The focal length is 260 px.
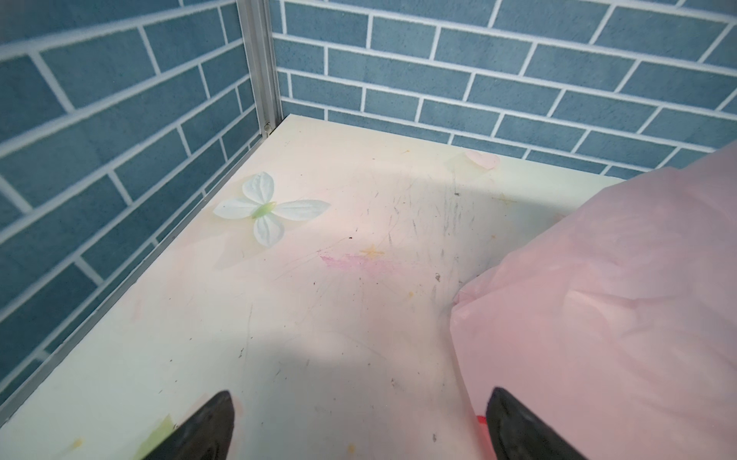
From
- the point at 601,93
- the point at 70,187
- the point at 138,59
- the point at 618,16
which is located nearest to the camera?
the point at 70,187

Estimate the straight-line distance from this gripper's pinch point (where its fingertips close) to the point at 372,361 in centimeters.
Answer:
9.6

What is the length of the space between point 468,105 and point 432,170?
0.129m

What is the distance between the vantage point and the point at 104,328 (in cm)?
18.5

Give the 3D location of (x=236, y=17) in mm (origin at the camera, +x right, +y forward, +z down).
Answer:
(-165, 347, -291)

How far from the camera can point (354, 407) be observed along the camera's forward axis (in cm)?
16.7

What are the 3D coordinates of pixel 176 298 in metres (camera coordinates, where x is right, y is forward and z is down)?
(-0.146, 0.206, 0.036)

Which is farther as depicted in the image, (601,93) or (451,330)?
(601,93)

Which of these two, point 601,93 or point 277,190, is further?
point 601,93

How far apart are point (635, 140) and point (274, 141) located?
527 mm

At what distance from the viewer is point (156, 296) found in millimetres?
205

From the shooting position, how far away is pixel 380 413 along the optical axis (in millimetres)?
167

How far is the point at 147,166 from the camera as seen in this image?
26.3cm

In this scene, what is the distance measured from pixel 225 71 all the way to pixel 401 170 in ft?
0.878

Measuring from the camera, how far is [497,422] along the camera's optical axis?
0.085 metres

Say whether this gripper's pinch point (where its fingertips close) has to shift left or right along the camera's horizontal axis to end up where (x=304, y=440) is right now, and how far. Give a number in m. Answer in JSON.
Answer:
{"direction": "left", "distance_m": 0.031}

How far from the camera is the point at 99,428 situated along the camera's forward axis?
5.87 inches

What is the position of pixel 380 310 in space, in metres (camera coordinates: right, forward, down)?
(0.018, 0.214, 0.048)

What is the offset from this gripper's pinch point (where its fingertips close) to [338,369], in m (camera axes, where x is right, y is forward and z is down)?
(-0.014, 0.087, 0.028)

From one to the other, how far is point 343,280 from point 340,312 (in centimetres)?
3.0

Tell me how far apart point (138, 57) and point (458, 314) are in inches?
13.97

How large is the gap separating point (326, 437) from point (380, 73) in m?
0.428

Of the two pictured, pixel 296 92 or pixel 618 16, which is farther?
pixel 296 92

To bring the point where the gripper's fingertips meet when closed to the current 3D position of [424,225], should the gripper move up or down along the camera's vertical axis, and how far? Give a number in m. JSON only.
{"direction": "up", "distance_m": 0.075}

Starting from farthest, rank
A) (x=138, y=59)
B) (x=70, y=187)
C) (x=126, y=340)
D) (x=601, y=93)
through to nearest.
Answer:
(x=601, y=93) → (x=138, y=59) → (x=70, y=187) → (x=126, y=340)

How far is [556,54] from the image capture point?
0.334m

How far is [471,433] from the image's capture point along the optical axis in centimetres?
16.4
